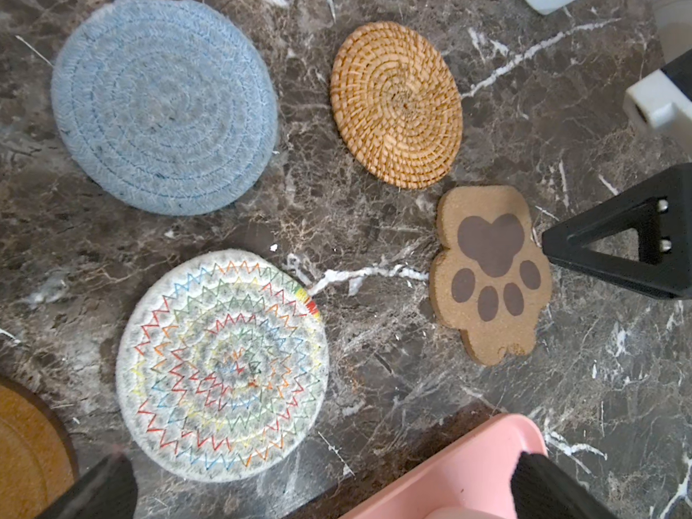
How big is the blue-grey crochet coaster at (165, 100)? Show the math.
True size ≈ 10.7 cm
Opposite edges: (89, 175), (244, 35)
Size in the image = √((244 - 89)² + (175 - 35)²) = 209 px
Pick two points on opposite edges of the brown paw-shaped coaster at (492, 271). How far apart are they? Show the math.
True size ≈ 12.3 cm
Opposite edges: (490, 186), (490, 365)
Size in the image = 365 - 186 = 179 px
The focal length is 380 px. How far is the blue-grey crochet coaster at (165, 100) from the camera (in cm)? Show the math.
Depth = focal length × true size / size in the image = 380 × 10.7 / 209 = 19.5 cm
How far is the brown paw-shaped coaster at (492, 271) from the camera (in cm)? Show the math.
Depth = focal length × true size / size in the image = 380 × 12.3 / 179 = 26.1 cm
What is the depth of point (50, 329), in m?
0.169
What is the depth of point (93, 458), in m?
0.172
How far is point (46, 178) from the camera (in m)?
0.174
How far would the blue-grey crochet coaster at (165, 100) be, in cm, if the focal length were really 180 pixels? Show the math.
Depth = focal length × true size / size in the image = 180 × 10.7 / 209 = 9.2 cm
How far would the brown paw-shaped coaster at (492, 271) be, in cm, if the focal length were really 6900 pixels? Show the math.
Depth = focal length × true size / size in the image = 6900 × 12.3 / 179 = 474.1 cm
